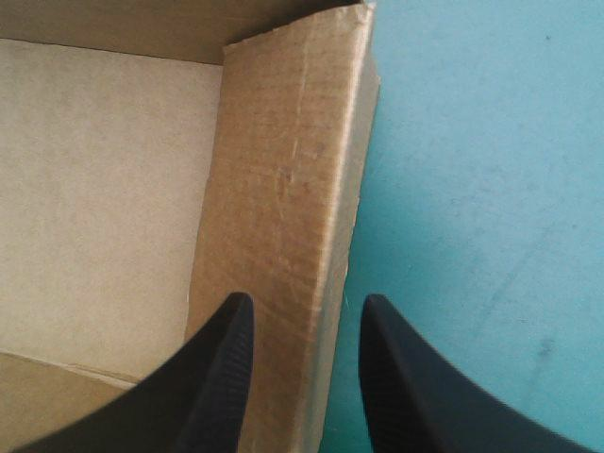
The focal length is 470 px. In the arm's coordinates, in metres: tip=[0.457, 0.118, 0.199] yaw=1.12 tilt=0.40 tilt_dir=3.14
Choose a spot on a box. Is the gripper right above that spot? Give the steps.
Box: pixel (118, 137)
Going straight down, the gripper lands at: (310, 320)
Offset right in the image ~ -0.123 m
Offset up in the image ~ 0.065 m
Image right, in the arm's axes = (cos(yaw), sin(yaw)) = (cos(1.12), sin(1.12)) = (0.436, 0.900)
Image up, in the arm's axes = (-sin(yaw), cos(yaw)) = (-0.900, 0.436)
Move = offset right * image right + offset up * image up = -0.123 * (0.436, 0.900) + 0.065 * (-0.900, 0.436) = (-0.112, -0.082) m
New position = tip + move = (0.457, 0.118) + (-0.112, -0.082) = (0.345, 0.036) m
Length of the move = sqrt((-0.112)**2 + (-0.082)**2) = 0.139 m
Lined up (within 0.02 m)? 0.139 >= 0.02, so no
